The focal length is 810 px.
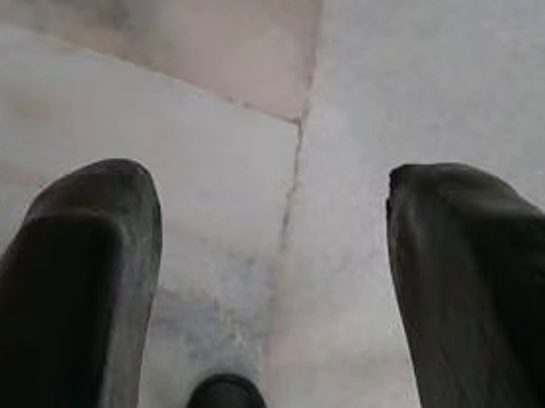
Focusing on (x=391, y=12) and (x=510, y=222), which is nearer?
(x=510, y=222)

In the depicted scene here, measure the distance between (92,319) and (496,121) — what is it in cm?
64.1

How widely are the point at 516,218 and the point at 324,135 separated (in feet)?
1.933

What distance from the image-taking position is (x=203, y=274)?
661mm

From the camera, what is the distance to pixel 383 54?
26.19 inches

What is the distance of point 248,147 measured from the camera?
0.662 m

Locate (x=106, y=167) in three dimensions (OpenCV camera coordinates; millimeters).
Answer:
(-20, -4, 94)

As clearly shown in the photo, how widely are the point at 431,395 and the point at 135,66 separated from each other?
0.600 m

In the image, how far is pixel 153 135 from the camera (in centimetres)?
66.1

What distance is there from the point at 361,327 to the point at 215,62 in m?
0.249

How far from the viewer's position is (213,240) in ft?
2.168

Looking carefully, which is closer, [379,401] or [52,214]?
[52,214]

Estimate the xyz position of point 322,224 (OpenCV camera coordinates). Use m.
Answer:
(0.039, 0.016, 0.662)

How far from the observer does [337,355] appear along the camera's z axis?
0.661 m

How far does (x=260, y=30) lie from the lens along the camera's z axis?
663 mm

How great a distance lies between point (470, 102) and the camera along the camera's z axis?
0.668m

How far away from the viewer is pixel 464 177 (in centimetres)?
9.1

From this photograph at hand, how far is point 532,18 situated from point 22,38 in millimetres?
431

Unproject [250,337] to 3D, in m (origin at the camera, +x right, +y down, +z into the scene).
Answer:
(-0.019, 0.108, 0.661)

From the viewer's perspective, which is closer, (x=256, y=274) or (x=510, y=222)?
(x=510, y=222)

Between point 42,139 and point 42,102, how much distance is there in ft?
0.105
